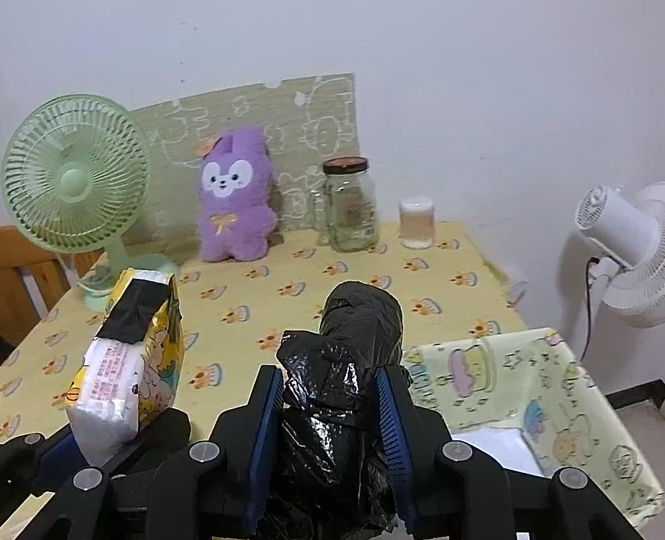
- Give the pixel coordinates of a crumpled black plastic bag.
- [342, 414]
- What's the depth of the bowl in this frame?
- not in this picture
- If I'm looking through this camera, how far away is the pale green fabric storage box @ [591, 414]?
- 17.6 cm
